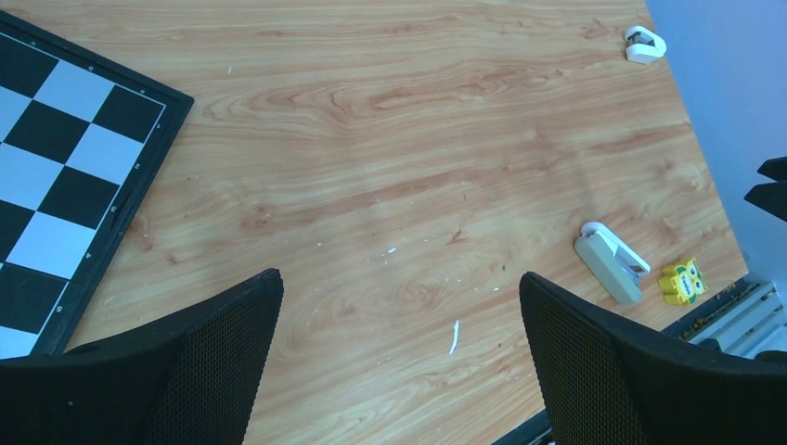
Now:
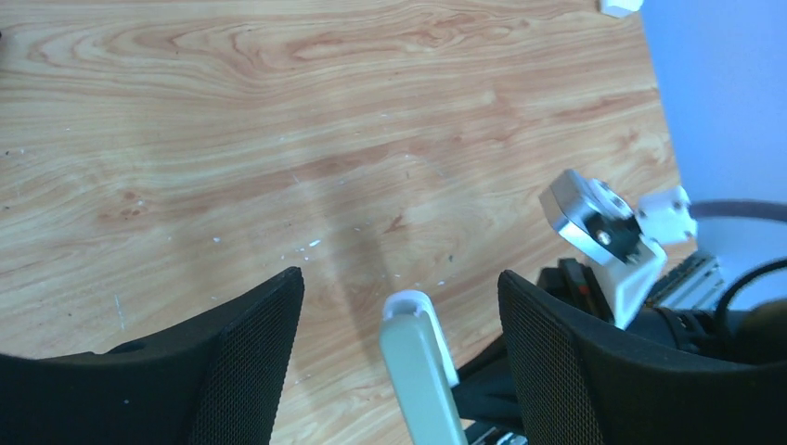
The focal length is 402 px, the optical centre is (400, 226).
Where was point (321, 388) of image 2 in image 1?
[398, 371]
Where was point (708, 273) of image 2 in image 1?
[764, 297]
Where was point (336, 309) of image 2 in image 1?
[409, 305]
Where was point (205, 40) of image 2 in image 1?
[313, 98]
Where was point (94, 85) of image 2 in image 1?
[241, 132]
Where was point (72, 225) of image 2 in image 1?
[224, 229]
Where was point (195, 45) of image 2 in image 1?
[306, 102]
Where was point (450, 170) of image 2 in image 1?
[500, 194]
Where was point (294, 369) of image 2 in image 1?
[374, 353]
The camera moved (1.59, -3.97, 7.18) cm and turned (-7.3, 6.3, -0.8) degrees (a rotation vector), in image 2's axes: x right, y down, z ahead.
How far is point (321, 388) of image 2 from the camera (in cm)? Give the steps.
Same point in image 1: (398, 371)
Lens distortion: small
Corrected for the turn = (398, 371) rotated by (7.3, -6.3, 0.8) degrees = (353, 316)
Parallax in y = 316 − 388 = -72 px
Pixels from centre = 316 − 226 = 90 px
Depth = (focal length × move down − pixels from centre × move ahead) ÷ parallax = (402 × (-3.97) − 90 × 7.18) ÷ (-72) = (-1595.94 − 646.2) ÷ (-72) = -2242.14 ÷ (-72) = 31.1 cm
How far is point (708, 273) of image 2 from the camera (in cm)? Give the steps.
Same point in image 1: (764, 297)
Lens distortion: small
Corrected for the turn = (764, 297) rotated by (7.3, -6.3, 0.8) degrees = (686, 246)
Parallax in y = 246 − 273 = -27 px
Pixels from centre = 246 − 226 = 20 px
Depth = (focal length × move down − pixels from centre × move ahead) ÷ parallax = (402 × (-3.97) − 20 × 7.18) ÷ (-27) = (-1595.94 − 143.6) ÷ (-27) = -1739.54 ÷ (-27) = 64.4 cm
